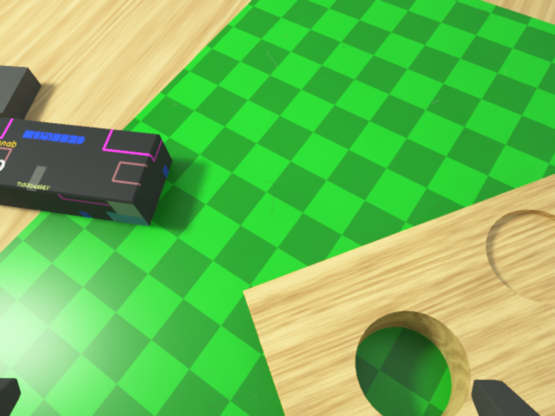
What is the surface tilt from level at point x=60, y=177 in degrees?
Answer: 0°
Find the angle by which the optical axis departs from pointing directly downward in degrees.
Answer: 28°
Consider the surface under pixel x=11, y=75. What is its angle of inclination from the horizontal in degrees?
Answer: 0°
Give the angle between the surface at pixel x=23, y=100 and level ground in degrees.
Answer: 90°
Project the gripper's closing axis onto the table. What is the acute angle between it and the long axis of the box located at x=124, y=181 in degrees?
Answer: 10°
